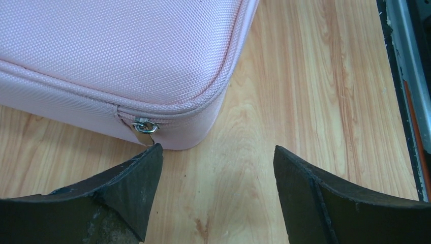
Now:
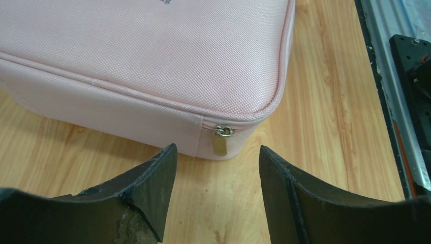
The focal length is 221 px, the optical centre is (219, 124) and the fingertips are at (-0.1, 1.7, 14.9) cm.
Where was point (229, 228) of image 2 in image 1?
[212, 215]
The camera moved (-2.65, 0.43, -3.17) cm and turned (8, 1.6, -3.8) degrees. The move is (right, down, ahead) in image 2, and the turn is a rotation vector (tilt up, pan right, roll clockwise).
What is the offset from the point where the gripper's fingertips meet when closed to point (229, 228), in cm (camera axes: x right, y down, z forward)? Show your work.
In image 1: (212, 215)
Lens distortion: small
Corrected for the turn = (212, 215) rotated by (-8, -1.6, 3.8) degrees = (198, 253)
Parallax in x = 198 - 229 = -31 px
Pixels from centre = 198 - 219 = -21 px
Depth = (focal length * move right - pixels from centre * move ahead) / parallax = (221 * (-2.65) - (-21) * (-3.17)) / (-31) = (-585.65 - 66.57) / (-31) = -652.22 / (-31) = 21.0 cm
Right of the camera ~ 1.0 cm
Down from the camera ~ 10.1 cm
From the fingertips = (right, down, depth) - fingertips = (1.0, 10.1, 21.0) - (-0.1, 1.7, 14.9) = (1.1, 8.4, 6.1) cm
Would closing now pinch that exact spot? no
